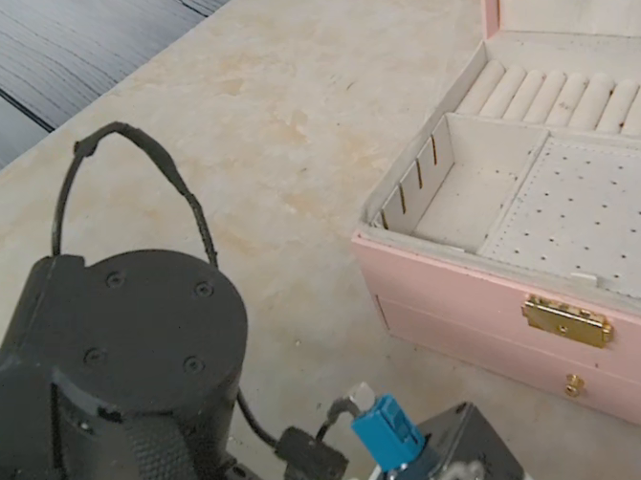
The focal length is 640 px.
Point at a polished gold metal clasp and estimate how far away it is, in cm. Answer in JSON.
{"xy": [557, 317], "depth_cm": 26.9}
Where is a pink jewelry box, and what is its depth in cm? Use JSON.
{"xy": [640, 218], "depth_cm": 28.7}
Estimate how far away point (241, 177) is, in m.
0.505
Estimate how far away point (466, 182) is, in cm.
38.2
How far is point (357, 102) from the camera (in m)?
0.535
